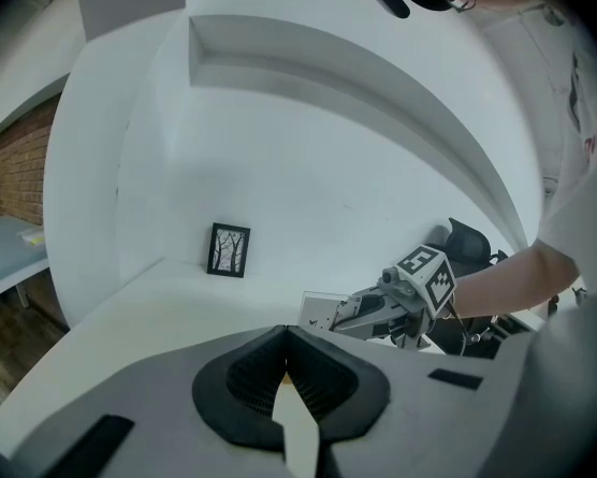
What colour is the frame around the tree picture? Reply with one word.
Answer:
Black
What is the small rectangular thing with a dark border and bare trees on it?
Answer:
A framed picture
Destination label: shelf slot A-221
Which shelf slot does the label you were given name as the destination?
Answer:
A-221
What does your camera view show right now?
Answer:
A wide-angle view of a white surface against a white wall, with a small framed picture standing on it, black gripper fingers in front, and a person's arm beside another device bearing black-and-white markers on the right.
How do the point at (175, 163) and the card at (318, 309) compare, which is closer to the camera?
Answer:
The card at (318, 309)
